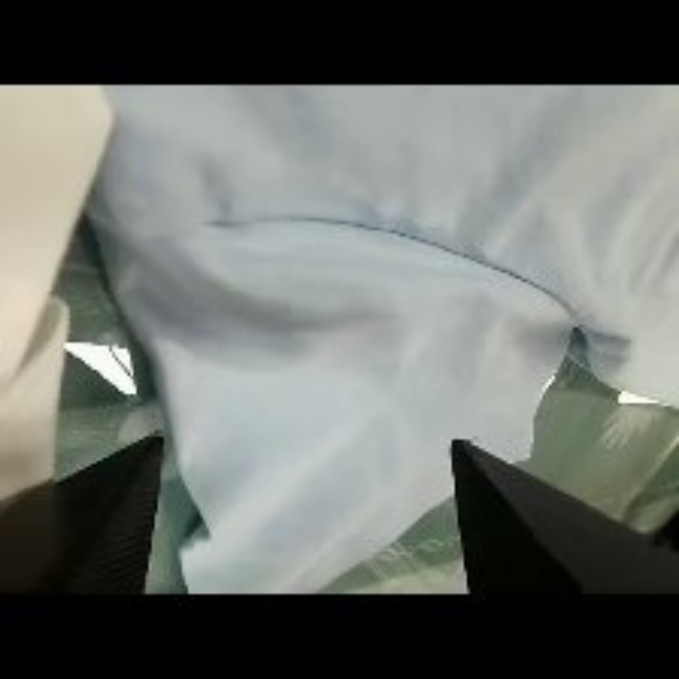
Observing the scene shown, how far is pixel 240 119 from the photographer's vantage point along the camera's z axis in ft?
0.480

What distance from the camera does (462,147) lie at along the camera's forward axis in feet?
0.638

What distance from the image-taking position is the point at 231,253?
0.535 ft

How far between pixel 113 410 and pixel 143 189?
56 mm

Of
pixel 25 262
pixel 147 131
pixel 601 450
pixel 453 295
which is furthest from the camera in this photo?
pixel 601 450

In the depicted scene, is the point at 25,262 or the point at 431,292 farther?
the point at 431,292

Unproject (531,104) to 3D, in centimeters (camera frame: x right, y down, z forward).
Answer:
(6.0, -6.9, 20.3)

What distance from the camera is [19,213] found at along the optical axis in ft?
0.346

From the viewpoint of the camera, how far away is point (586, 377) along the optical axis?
1.163 feet

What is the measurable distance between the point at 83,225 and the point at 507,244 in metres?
0.141

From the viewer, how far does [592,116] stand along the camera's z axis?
8.84 inches

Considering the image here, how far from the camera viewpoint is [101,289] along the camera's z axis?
14.8 centimetres

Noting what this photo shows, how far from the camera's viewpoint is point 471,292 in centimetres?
22.8

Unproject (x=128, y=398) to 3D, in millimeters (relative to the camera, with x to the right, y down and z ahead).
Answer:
(-44, 11, 171)

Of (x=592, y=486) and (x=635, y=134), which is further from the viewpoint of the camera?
(x=592, y=486)

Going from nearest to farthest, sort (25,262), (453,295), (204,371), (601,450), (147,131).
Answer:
(25,262) < (147,131) < (204,371) < (453,295) < (601,450)

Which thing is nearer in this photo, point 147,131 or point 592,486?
point 147,131

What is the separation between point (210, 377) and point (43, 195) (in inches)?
3.30

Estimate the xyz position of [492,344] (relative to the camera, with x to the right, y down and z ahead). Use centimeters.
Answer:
(6.2, -0.2, 25.5)

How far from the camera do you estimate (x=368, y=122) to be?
16.9 cm

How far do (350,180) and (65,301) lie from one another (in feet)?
0.241

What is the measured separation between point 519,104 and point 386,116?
0.163 feet

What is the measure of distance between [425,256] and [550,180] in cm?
5.3
